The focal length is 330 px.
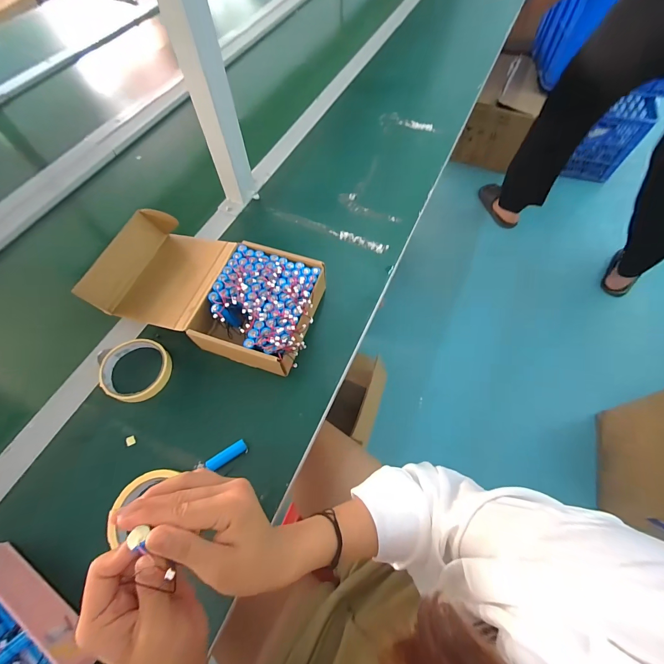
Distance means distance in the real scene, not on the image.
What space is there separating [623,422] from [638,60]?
41.46 inches

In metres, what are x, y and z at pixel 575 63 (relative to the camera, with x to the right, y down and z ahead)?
(0.757, -0.836, 1.015)

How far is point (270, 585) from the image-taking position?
0.784 feet

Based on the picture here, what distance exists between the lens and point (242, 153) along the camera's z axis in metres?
0.538

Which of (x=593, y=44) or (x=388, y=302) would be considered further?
(x=388, y=302)

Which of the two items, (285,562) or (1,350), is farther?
(1,350)

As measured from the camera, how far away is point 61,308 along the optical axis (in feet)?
2.556

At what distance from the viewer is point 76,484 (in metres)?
0.389

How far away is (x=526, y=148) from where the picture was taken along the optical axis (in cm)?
134.3

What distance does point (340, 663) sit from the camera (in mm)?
383

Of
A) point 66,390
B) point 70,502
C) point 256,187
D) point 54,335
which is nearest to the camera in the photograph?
point 70,502

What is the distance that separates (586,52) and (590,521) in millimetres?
1344

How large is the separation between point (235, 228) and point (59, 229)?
1.534 feet

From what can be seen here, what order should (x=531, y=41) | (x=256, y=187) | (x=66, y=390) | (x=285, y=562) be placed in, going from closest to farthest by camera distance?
1. (x=285, y=562)
2. (x=66, y=390)
3. (x=256, y=187)
4. (x=531, y=41)

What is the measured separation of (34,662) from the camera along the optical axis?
0.298 metres

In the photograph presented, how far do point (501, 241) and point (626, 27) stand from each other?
34.97 inches

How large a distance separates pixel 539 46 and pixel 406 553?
93.34 inches

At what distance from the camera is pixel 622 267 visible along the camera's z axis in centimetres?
133.9

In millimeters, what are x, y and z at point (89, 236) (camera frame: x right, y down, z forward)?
(-615, -241, 826)

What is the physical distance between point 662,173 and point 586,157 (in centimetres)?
92.4

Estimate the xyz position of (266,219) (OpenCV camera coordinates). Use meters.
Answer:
(-0.118, -0.202, 0.585)

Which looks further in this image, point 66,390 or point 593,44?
point 593,44

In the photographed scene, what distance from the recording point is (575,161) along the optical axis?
1806 millimetres
